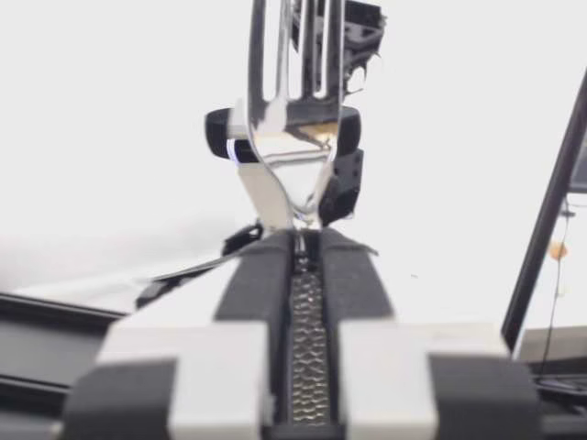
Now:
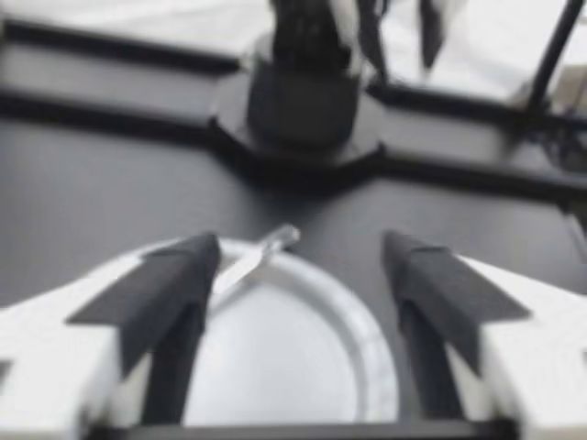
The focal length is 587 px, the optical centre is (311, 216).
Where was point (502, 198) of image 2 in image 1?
out of view
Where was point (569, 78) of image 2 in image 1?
[532, 339]
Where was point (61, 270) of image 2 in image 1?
out of view
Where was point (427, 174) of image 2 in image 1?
out of view
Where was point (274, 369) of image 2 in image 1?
out of view
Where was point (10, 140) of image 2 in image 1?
out of view
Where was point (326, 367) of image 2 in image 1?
out of view
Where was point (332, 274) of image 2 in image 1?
out of view
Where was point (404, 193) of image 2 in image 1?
out of view
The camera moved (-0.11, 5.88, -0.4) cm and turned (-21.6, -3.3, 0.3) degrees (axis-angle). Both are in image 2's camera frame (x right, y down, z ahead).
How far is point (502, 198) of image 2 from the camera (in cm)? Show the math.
In image 1: out of view, so can't triangulate
Depth by eye: about 60.9 cm
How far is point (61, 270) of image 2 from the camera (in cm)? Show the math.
In image 1: out of view, so can't triangulate
Depth by eye: about 44.2 cm
